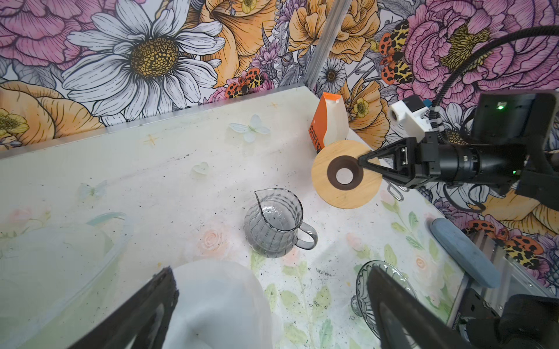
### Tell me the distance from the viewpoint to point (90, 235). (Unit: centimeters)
About 32.7 centimeters.

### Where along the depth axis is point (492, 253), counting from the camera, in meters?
About 0.532 meters from the camera.

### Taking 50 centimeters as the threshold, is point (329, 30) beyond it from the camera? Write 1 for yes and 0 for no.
1

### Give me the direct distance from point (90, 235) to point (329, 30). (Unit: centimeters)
About 83.2 centimeters.

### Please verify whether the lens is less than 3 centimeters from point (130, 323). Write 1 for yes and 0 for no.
0

